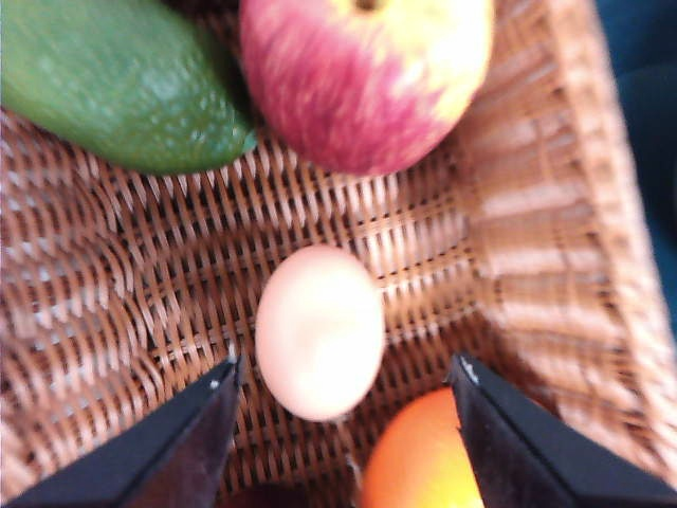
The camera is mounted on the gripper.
Give a pixel on an egg, and its distance along the optical axis in centimeters. If something is missing from the image, reply 'n/a'.
Answer:
x=319, y=329, 14.8 centimetres
Where in the image can you see a green fruit? If something is missing from the image, reply 'n/a'.
Answer:
x=116, y=86
What's the range from the camera to the orange? If something is missing from the image, reply 'n/a'.
Answer:
14.5 centimetres
Calculate the distance from pixel x=95, y=343 to pixel x=415, y=90.
Answer:
13.1 centimetres
Which object has the greater depth, pixel x=232, y=247 or the apple @ x=364, y=74? If something is missing from the image, reply 'n/a'.
Answer:
pixel x=232, y=247
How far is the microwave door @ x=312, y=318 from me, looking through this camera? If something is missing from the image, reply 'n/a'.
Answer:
n/a
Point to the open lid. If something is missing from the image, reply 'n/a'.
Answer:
n/a
I want to know how far pixel x=456, y=284 is from the camera.
Answer:
19.4 centimetres
